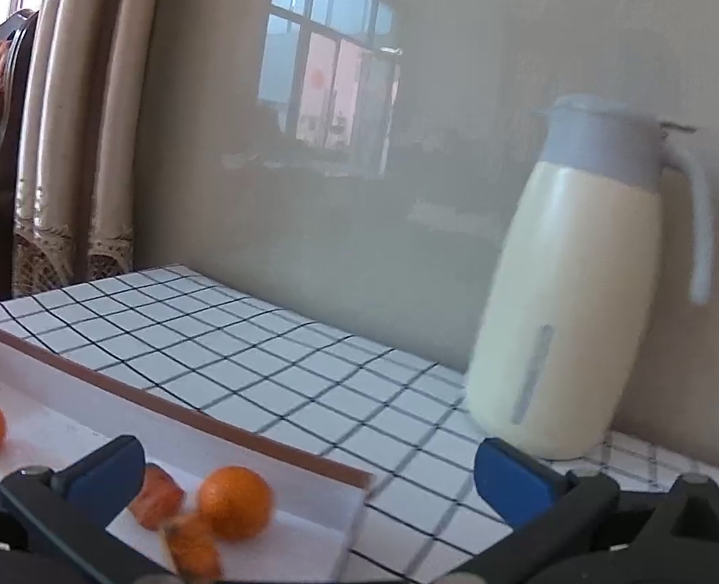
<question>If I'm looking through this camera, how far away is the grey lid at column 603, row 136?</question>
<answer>0.325 meters</answer>
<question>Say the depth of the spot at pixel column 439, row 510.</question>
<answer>0.300 meters</answer>
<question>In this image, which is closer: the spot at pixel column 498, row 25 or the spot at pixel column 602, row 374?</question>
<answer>the spot at pixel column 602, row 374</answer>
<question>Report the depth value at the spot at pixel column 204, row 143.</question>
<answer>0.647 meters</answer>
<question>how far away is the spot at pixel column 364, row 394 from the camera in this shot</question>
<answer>0.431 meters</answer>
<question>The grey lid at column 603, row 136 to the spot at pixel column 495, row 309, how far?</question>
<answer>0.158 meters</answer>
